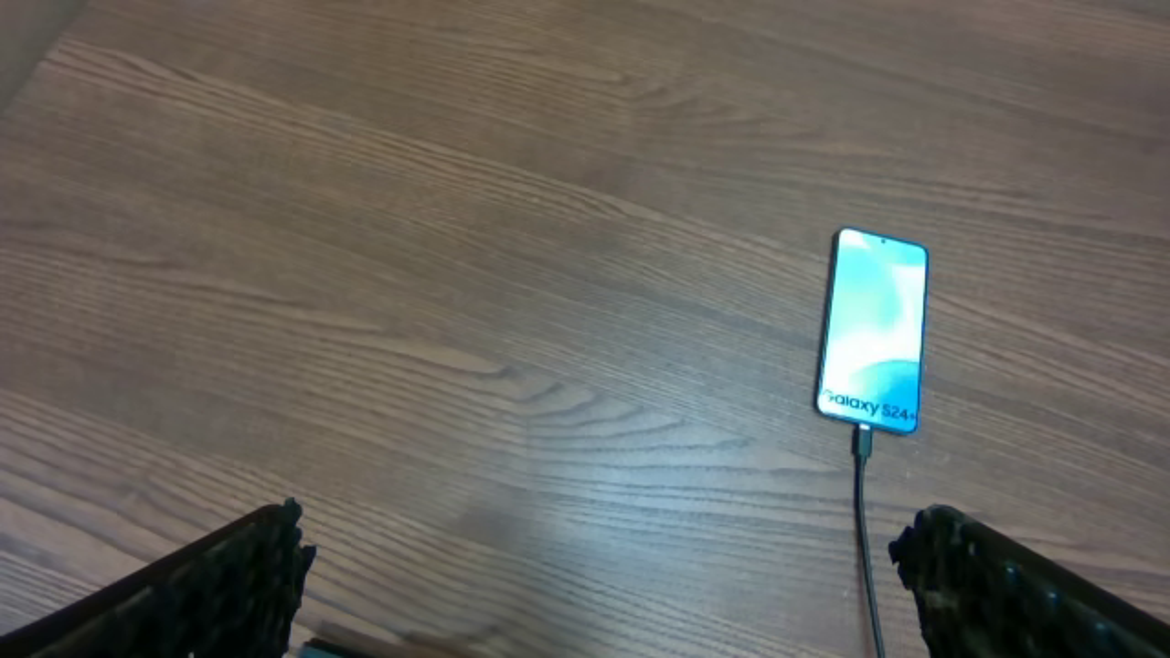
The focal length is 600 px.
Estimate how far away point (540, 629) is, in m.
0.385
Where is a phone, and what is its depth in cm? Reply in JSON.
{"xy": [874, 318], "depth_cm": 45.9}
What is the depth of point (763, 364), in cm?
45.0
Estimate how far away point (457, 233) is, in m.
0.470
